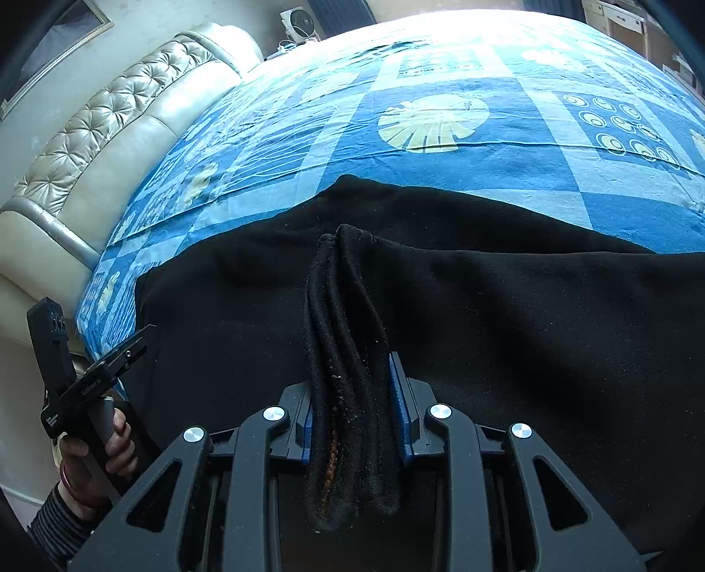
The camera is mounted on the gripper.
Question: Locate the pants and estimate the distance from the camera (centimetres).
Answer: (x=348, y=352), 10.4 cm

